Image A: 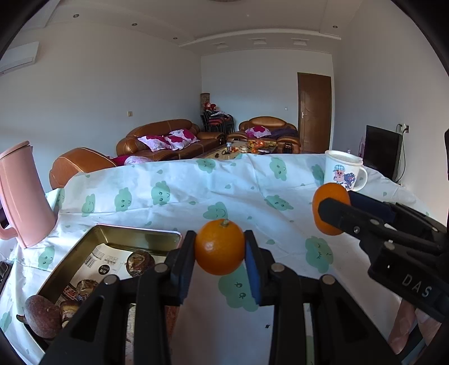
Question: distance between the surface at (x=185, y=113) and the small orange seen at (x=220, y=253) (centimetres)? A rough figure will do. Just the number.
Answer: 426

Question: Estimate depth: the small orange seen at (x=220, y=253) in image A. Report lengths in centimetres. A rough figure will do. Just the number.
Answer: 10

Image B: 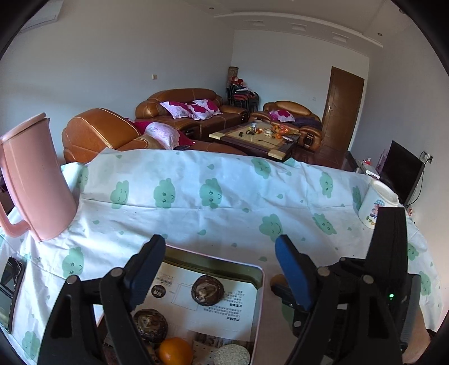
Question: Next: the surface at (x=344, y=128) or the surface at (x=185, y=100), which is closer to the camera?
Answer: surface at (x=185, y=100)

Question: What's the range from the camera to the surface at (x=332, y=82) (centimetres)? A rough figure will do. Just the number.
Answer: 281

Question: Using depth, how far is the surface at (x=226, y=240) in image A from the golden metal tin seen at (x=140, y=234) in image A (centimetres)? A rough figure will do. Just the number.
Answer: 15

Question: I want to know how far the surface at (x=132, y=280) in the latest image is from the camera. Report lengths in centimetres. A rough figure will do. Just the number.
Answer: 7

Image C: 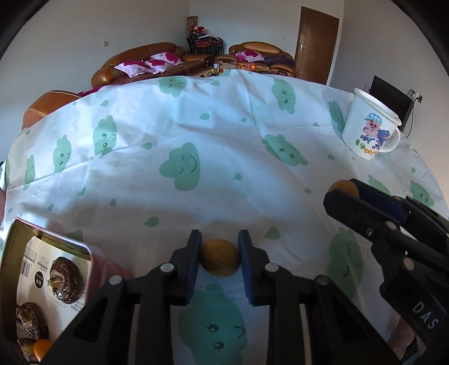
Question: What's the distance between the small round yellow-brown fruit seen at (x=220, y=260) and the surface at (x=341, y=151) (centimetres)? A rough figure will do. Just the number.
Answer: 25

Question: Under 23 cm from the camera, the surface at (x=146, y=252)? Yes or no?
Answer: Yes

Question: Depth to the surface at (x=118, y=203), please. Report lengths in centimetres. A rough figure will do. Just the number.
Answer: 15

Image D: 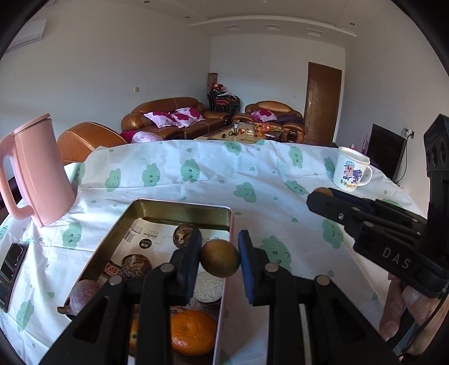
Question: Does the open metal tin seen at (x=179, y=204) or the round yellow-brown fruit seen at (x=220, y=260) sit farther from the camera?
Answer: open metal tin

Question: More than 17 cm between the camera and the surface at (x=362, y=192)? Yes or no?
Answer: Yes

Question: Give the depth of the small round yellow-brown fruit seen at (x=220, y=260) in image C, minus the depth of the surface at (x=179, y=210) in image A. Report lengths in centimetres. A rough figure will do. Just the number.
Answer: -22

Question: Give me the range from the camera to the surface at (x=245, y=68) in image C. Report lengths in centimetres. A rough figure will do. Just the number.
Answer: 160

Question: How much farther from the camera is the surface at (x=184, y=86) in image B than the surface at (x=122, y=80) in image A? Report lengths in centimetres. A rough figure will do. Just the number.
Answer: 74

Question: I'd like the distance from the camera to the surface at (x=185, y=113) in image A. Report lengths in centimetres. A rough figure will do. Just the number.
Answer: 380

